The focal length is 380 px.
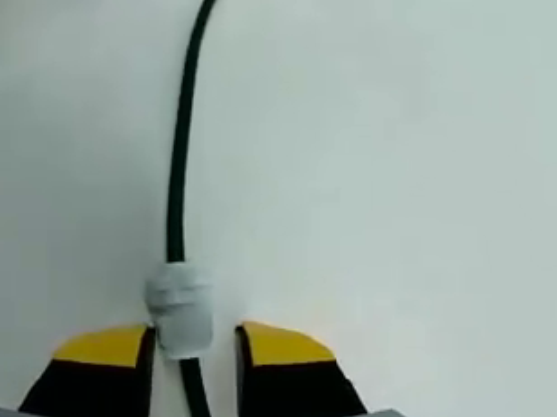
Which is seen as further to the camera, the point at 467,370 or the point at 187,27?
the point at 187,27

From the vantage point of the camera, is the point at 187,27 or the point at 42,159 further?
the point at 187,27

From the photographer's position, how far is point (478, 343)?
13.9cm

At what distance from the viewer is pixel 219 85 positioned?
0.565ft

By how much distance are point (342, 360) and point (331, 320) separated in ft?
0.053

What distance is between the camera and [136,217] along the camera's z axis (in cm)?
15.0

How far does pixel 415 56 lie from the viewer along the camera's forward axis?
18.4 cm

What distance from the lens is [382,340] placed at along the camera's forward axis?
0.456ft

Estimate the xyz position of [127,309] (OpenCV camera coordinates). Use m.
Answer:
(-0.056, 0.041, 0.137)

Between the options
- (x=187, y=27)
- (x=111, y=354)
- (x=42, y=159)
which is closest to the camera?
(x=111, y=354)

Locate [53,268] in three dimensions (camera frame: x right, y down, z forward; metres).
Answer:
(-0.092, 0.029, 0.140)

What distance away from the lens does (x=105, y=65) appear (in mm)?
174

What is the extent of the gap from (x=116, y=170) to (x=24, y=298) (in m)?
0.071

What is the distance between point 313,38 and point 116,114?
0.108m

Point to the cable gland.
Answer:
(179, 313)

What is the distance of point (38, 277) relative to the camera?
5.42 inches

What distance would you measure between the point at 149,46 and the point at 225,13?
0.152ft

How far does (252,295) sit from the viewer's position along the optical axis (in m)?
0.142
